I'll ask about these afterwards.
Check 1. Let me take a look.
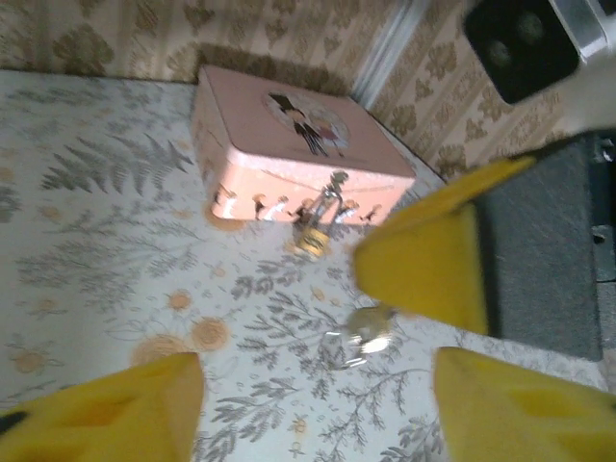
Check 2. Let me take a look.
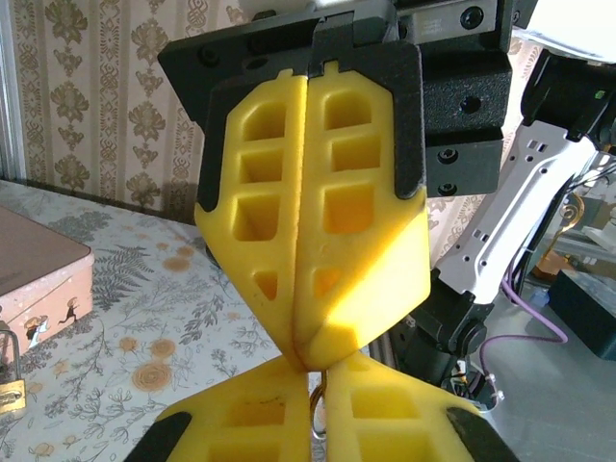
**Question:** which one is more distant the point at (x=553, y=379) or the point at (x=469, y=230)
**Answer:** Of the point at (x=553, y=379) and the point at (x=469, y=230), the one farther from the camera is the point at (x=553, y=379).

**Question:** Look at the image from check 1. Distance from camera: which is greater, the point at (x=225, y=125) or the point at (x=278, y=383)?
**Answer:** Of the pair the point at (x=225, y=125) and the point at (x=278, y=383), the one farther out is the point at (x=225, y=125).

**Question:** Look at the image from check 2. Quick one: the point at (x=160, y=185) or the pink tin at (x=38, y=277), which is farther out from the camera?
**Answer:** For the pink tin at (x=38, y=277) versus the point at (x=160, y=185), the deeper object is the point at (x=160, y=185).

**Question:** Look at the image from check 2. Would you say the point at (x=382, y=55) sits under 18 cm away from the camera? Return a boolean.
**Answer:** True

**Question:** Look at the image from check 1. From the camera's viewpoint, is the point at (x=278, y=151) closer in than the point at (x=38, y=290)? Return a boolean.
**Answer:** False

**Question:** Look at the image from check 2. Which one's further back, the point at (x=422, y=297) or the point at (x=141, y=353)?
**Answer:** Between the point at (x=422, y=297) and the point at (x=141, y=353), the one lying at greater depth is the point at (x=141, y=353).

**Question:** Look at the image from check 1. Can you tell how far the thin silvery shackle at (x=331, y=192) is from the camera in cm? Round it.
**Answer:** Looking through the camera, the thin silvery shackle at (x=331, y=192) is about 42 cm away.

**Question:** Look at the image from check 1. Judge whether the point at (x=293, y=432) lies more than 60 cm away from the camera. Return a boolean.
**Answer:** False

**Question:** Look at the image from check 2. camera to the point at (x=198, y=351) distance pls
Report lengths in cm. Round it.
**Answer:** The point at (x=198, y=351) lies at roughly 45 cm from the camera.

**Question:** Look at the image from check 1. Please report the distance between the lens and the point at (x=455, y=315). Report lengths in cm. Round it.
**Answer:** The estimated depth of the point at (x=455, y=315) from the camera is 10 cm.

